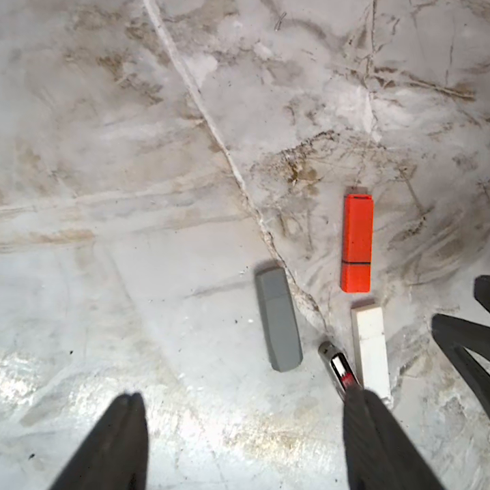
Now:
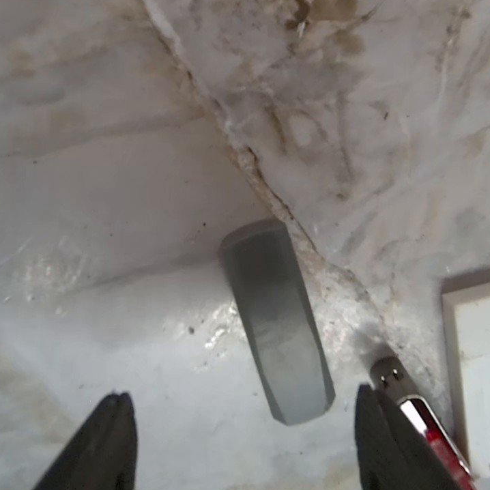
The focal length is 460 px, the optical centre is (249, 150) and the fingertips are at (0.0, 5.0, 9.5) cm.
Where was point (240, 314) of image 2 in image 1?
[260, 314]
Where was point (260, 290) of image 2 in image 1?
[271, 302]
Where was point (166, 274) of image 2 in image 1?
[228, 291]
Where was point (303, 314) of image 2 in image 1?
[291, 315]
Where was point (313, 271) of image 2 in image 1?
[294, 294]
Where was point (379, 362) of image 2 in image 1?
[322, 343]
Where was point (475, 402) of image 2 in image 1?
[366, 363]
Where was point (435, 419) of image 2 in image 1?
[348, 366]
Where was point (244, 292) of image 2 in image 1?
[264, 302]
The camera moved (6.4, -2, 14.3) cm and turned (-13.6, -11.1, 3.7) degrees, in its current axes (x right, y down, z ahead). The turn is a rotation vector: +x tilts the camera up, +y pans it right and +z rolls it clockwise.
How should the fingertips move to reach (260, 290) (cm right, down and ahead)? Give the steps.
In image 1: (271, 302)
Lens distortion: small, but non-square pixels can throw off triangulation
Depth by eye ≈ 12.0 cm
Right of the camera ≈ 0.3 cm
Down from the camera ≈ 3.4 cm
From the fingertips = (right, down, depth) - fingertips = (0.3, 3.4, 12.0) - (0.0, 5.0, 9.5) = (0.3, -1.6, 2.5) cm
If I closed now, would that point be between the fingertips? no
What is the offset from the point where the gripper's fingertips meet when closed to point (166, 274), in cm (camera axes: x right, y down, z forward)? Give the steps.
In image 1: (228, 291)
Lens distortion: small
Without the rotation = (228, 291) rotated by (13.6, 11.1, -3.7) degrees = (322, 177)
Parallax in x = 322 - 166 = 156 px
Pixels from centre = 322 - 249 = 73 px
Depth = (focal length * move right - pixels from centre * move ahead) / parallax = (460 * 6.4 - 73 * 14.3) / 156 = (2944 - 1043.9) / 156 = 1900.1 / 156 = 12.2 cm
Right of the camera ≈ -2.2 cm
Down from the camera ≈ 3.1 cm
From the fingertips = (right, down, depth) - fingertips = (-2.2, 3.1, 12.2) - (0.0, 5.0, 9.5) = (-2.2, -1.9, 2.7) cm
If I closed now, would that point be between the fingertips? no
